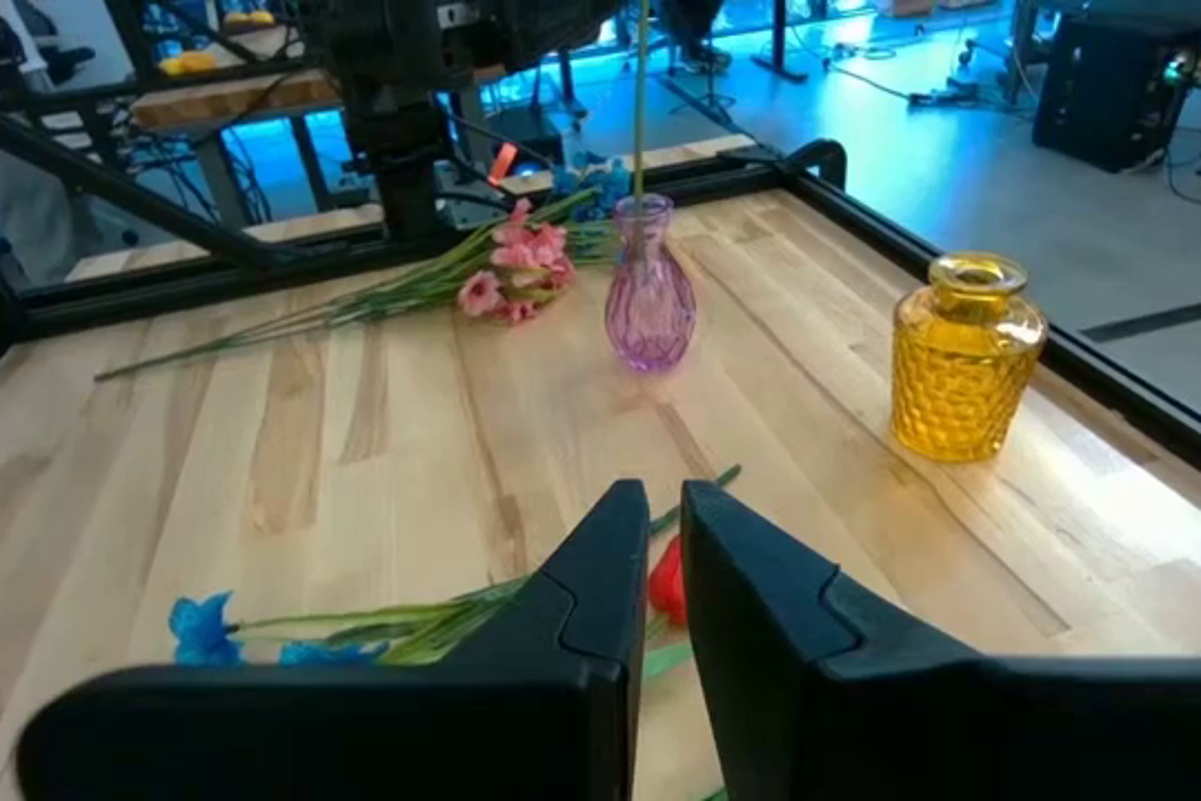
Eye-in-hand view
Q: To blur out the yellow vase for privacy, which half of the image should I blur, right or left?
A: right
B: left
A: A: right
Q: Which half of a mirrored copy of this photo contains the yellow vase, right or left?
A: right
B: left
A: B: left
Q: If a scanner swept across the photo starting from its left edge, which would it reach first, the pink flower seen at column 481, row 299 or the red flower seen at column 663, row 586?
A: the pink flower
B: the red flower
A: A: the pink flower
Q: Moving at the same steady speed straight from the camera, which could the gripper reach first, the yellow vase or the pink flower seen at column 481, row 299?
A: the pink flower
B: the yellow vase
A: B: the yellow vase
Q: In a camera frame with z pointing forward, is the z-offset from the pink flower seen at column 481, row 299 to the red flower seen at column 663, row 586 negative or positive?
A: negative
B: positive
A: A: negative
